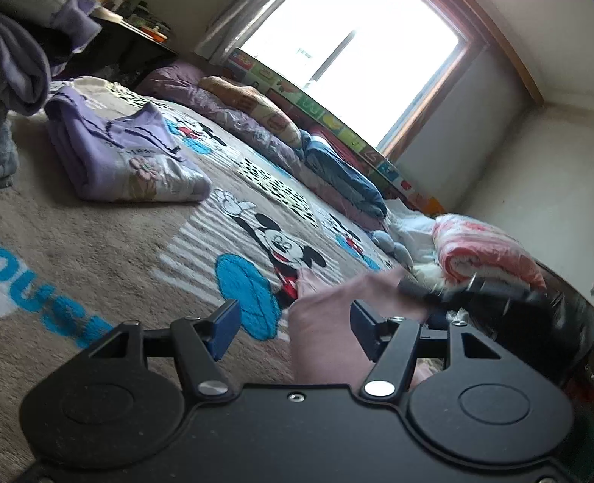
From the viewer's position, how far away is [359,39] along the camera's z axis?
152.4cm

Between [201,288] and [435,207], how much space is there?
208.6 cm

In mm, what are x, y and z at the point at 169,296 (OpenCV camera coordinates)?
(-104, 45, 211)

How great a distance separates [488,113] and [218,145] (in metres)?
2.111

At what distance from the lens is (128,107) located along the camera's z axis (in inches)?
21.26

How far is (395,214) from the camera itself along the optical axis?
5.600 feet

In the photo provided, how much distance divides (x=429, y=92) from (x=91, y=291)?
2.177 meters

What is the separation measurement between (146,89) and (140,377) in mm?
1410

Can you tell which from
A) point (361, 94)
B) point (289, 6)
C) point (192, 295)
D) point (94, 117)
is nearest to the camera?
point (192, 295)

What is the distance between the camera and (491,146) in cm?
181.9

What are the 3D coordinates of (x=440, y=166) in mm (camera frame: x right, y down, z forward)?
(1068, -556, 1854)

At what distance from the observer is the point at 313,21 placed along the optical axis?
142.7cm

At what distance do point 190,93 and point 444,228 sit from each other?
139.1cm

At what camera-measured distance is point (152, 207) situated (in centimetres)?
29.6

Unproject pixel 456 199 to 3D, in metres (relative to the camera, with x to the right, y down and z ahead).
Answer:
(1.271, -0.330, 1.977)

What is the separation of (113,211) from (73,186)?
0.055m

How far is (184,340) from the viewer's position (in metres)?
0.078

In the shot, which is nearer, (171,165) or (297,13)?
(171,165)

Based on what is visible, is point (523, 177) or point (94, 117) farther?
point (523, 177)

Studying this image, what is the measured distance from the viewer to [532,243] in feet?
4.183

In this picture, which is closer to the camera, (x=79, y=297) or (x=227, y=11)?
(x=79, y=297)

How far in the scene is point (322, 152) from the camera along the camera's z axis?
129.7 cm

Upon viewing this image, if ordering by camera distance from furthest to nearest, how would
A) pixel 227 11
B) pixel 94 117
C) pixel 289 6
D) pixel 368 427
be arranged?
pixel 289 6, pixel 227 11, pixel 94 117, pixel 368 427
